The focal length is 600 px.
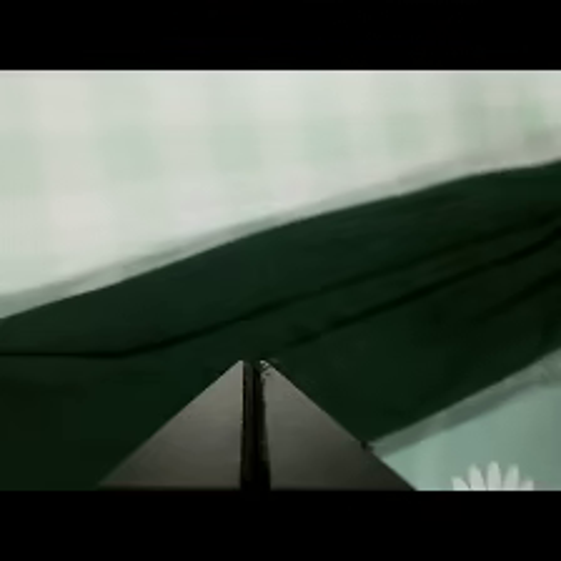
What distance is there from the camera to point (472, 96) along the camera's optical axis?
0.539 m

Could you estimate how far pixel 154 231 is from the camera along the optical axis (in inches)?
15.69

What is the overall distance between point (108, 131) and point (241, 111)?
0.100 metres

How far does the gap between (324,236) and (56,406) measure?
22.0 centimetres

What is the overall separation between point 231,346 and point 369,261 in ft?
0.429

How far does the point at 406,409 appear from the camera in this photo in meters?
0.446

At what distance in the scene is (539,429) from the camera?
19.62 inches

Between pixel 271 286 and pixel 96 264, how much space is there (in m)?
0.120

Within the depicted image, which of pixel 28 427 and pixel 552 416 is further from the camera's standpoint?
pixel 552 416

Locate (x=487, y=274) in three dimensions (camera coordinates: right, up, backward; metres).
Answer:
(0.188, 0.013, -0.500)

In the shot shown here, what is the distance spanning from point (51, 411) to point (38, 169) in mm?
149

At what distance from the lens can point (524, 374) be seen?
1.649 feet

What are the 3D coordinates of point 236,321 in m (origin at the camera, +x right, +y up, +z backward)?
(-0.017, -0.021, -0.407)

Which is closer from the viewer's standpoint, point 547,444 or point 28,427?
point 28,427

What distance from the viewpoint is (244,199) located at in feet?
1.410

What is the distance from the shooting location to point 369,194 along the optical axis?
1.559 feet

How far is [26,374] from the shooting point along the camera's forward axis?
34.9cm

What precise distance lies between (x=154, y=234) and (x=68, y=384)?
0.363ft

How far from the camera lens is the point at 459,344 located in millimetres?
475

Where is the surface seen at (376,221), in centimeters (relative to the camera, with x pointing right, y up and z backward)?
(9.0, 5.3, -46.8)
